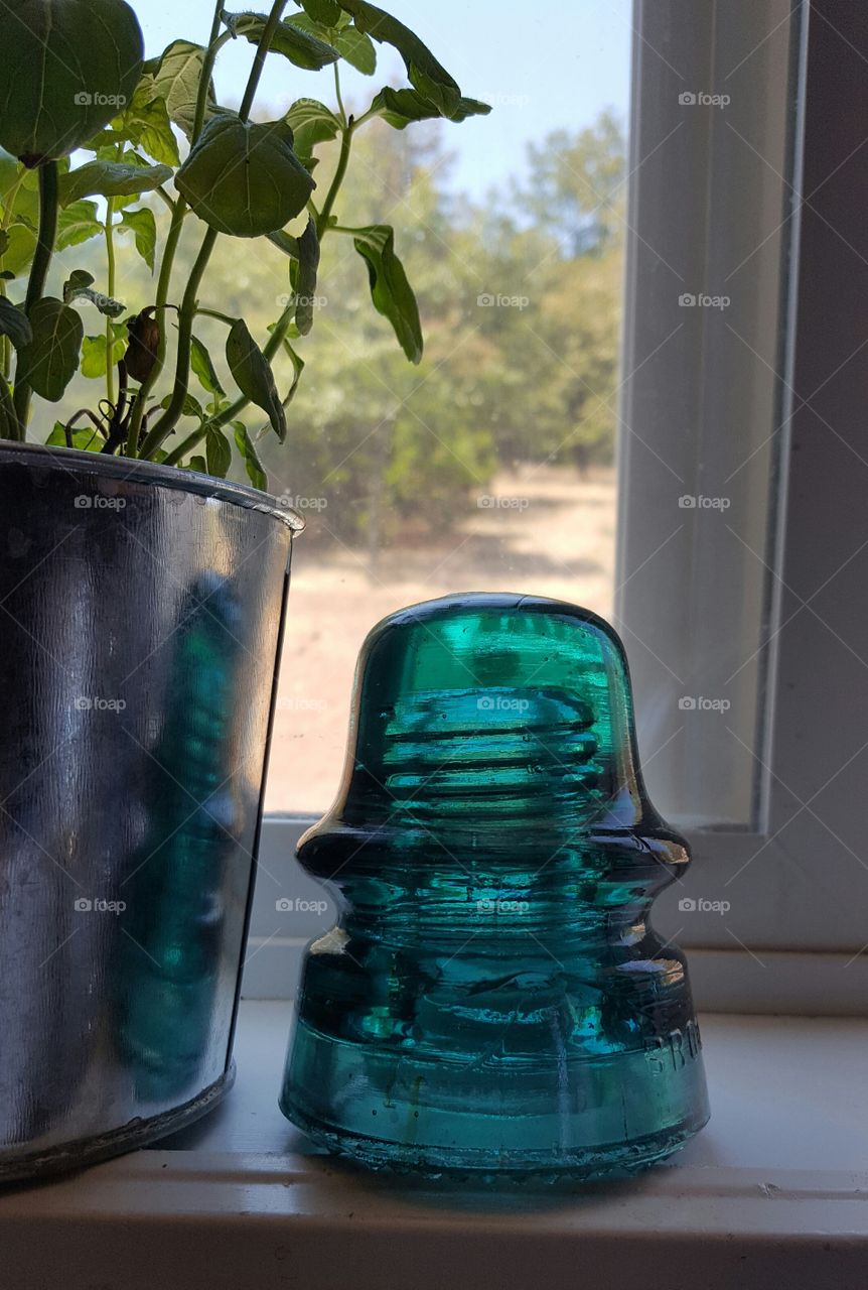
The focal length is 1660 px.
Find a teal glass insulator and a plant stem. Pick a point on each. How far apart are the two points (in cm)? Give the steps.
Teal glass insulator: pixel (492, 910), depth ≈ 30.9 cm
Plant stem: pixel (39, 272), depth ≈ 30.7 cm
Gap across the image ≈ 14.5 cm
Depth gap = 30.9 − 30.7 = 0.2 cm
Distance = √(gap across the image² + depth gap²) = √(14.5² + 0.2²) = 14.5 cm
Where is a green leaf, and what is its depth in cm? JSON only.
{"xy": [244, 177], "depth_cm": 28.7}
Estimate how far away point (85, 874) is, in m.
0.296
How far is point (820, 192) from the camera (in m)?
0.409
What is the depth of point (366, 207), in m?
0.441
